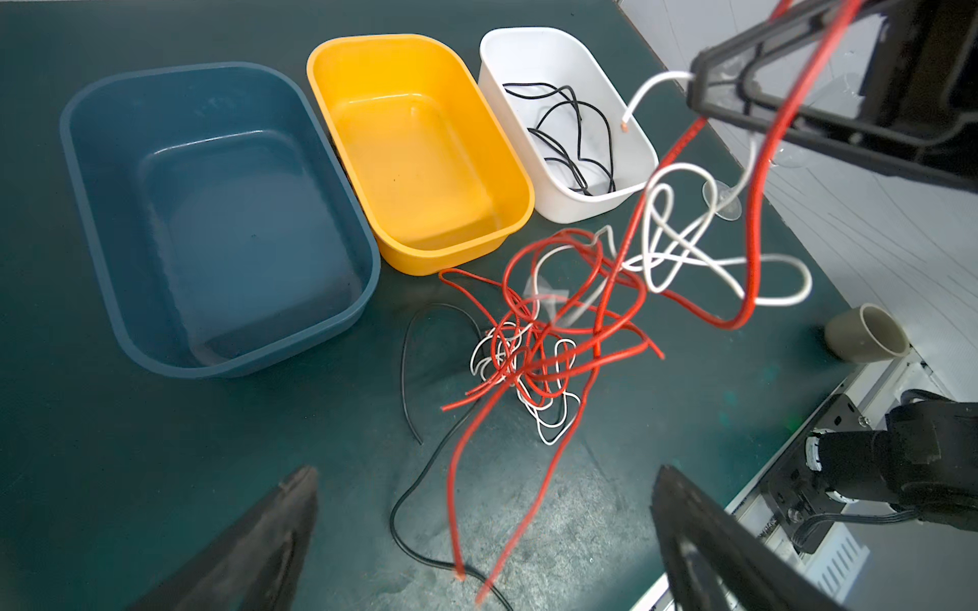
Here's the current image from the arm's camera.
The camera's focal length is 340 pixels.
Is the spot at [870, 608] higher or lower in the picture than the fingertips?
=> In the picture, the spot at [870, 608] appears lower than the fingertips.
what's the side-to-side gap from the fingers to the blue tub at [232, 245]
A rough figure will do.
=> Compared with the fingertips, the blue tub sits off to the side by 22cm left.
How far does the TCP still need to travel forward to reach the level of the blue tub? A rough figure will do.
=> Projected onto the approach axis, the distance from the fingertips to the blue tub comes to 23cm.
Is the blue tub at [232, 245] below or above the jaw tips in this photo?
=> In the photo, the blue tub at [232, 245] is above the jaw tips.
